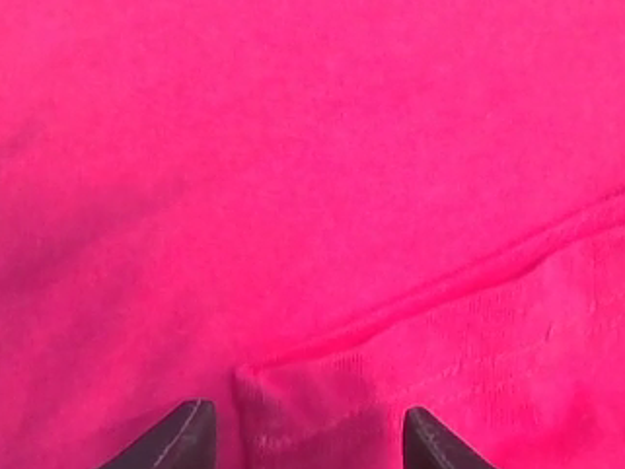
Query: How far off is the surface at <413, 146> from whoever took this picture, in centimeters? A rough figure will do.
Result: 16 cm.
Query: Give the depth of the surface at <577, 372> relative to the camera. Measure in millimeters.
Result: 175 mm.
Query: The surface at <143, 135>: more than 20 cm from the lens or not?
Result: No.
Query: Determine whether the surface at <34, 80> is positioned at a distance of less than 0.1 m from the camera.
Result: No.
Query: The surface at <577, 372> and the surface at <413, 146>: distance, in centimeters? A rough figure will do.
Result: 7 cm.
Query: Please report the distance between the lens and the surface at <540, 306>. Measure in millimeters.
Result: 172 mm.
